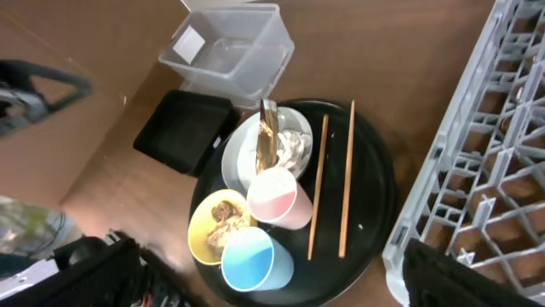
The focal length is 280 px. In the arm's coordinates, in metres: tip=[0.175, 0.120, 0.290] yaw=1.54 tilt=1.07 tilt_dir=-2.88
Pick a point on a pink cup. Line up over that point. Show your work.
Pink cup: pixel (277, 196)
Spot straight below the gripper: (392, 306)
Offset right in the picture ≈ -0.118 m
Offset up in the picture ≈ 0.139 m
Picture right, in the arm's axes = (cos(yaw), sin(yaw)) = (cos(1.54), sin(1.54)) = (0.031, 1.000)
Picture up, in the arm's axes = (-sin(yaw), cos(yaw)) = (-1.000, 0.031)
Move = offset right × picture right + offset up × picture up = -0.118 × (0.031, 1.000) + 0.139 × (-1.000, 0.031) = (-0.143, -0.114) m
New position = tip + move = (0.175, 0.120) + (-0.143, -0.114) = (0.032, 0.006) m
Length of the move = √((-0.143)² + (-0.114)²) = 0.183 m
Lined up before moving (within 0.02 m)? 0.183 ≥ 0.02, so no
